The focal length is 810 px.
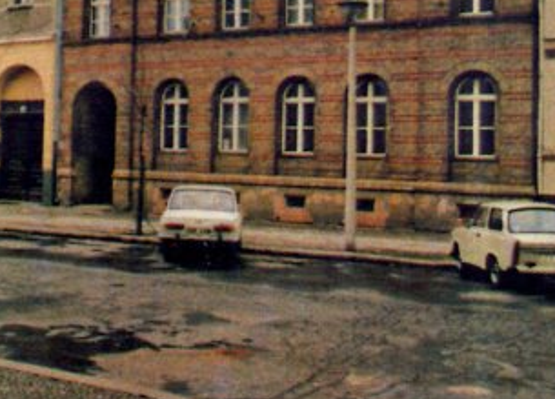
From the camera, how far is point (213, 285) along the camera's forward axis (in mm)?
14548

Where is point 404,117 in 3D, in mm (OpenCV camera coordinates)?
(3573, -2374, 23780)

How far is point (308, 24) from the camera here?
2499 cm

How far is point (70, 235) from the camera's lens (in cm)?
2199

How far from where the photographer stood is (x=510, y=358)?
33.1 feet

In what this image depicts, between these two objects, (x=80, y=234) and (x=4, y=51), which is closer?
(x=80, y=234)

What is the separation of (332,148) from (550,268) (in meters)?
10.7

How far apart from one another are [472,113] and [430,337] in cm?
1359

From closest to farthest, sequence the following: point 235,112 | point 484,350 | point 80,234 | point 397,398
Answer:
point 397,398 < point 484,350 < point 80,234 < point 235,112

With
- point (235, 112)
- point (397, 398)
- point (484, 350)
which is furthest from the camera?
point (235, 112)

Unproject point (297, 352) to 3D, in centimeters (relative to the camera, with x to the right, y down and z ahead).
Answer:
(20, 176, 982)

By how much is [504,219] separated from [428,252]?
4288 millimetres

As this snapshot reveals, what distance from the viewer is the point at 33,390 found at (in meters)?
7.53

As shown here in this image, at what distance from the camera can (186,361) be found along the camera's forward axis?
9163 millimetres

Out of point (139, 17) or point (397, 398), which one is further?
point (139, 17)

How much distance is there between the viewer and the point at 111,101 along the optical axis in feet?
97.4

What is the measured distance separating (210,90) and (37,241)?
834cm

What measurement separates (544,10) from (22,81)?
18427 millimetres

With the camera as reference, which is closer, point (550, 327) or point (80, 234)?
point (550, 327)

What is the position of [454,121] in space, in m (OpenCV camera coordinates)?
(4.84, -2.23, 23.43)

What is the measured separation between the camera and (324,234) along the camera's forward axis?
2296cm

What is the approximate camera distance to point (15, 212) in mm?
26723

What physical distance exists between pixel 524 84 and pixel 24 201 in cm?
1779
